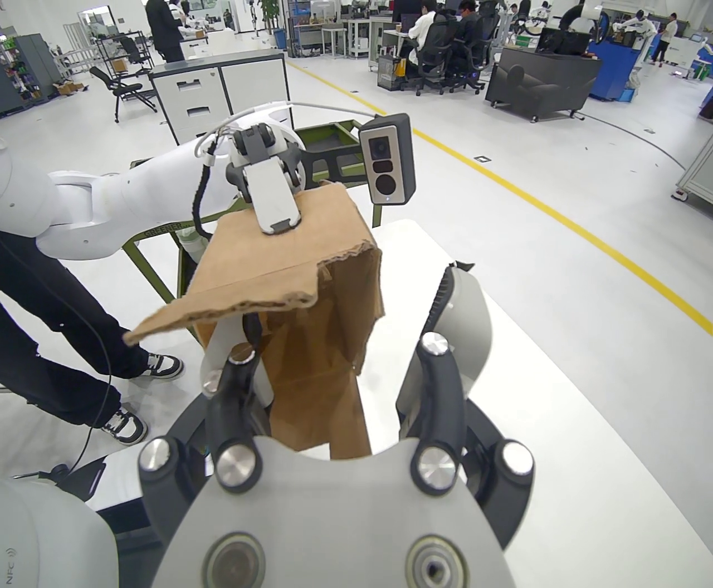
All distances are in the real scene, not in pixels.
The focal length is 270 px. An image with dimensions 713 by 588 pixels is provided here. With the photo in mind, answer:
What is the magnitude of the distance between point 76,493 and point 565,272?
2.20 metres

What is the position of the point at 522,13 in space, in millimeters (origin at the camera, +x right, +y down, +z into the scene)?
(2179, -3211, 2804)

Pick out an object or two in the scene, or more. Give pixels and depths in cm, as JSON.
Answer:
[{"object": "carton", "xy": [311, 267], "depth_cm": 10.2}]

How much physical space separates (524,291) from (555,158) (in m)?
1.94

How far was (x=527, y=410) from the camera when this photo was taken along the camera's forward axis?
437 mm

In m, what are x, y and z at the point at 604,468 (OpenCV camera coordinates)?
(0.413, 0.287, 0.368)

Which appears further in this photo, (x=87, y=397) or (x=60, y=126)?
(x=60, y=126)

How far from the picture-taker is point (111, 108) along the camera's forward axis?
384.2cm

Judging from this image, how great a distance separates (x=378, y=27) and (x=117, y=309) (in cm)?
532.9

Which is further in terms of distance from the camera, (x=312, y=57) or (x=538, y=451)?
(x=312, y=57)

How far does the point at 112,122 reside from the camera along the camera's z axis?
11.109 ft

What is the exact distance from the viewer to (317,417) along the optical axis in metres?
0.14

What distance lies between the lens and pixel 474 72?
3785 millimetres

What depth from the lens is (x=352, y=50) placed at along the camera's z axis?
4.92m

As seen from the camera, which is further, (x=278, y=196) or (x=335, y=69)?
(x=335, y=69)

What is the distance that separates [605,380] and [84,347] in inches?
78.07

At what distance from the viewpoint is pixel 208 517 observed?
52 millimetres

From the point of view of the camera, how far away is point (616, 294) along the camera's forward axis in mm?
1330
